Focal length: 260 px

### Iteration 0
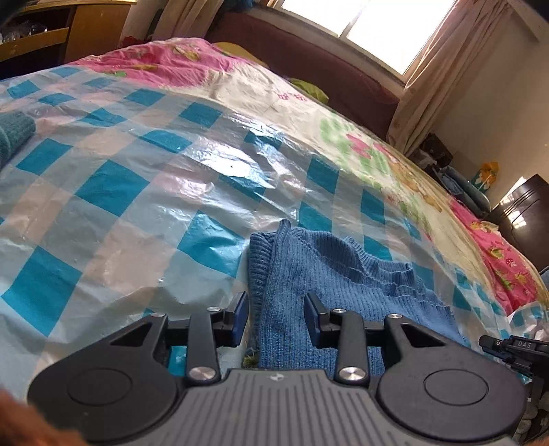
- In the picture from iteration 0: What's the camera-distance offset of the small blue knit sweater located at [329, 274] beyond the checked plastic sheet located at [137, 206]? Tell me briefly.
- Around 6.3 centimeters, I think.
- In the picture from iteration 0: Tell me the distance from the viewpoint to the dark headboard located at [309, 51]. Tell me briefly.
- Depth: 154.4 centimeters.

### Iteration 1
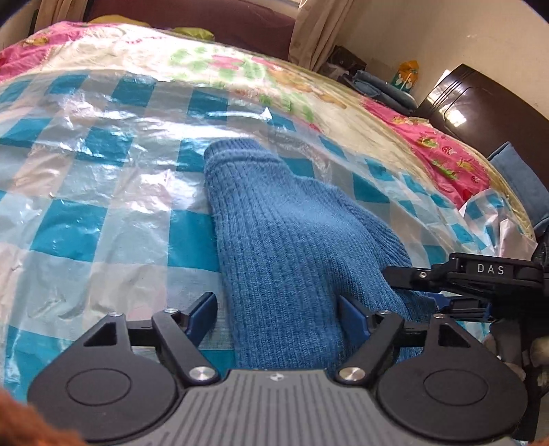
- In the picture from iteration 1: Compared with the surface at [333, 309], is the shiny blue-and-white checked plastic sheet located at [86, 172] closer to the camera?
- Nope
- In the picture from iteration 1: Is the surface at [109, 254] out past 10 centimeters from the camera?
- Yep
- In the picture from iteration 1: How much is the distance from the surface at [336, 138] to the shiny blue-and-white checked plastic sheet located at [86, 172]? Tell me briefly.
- ~43.2 centimeters
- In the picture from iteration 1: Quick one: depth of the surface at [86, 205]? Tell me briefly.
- Maybe 16.3 centimeters.
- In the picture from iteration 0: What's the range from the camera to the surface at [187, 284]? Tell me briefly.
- Maybe 18.2 centimeters.
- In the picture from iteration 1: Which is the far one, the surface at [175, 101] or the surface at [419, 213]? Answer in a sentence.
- The surface at [419, 213] is further away.
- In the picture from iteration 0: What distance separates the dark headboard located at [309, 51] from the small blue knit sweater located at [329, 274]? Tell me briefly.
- Somewhere around 194.3 centimeters.
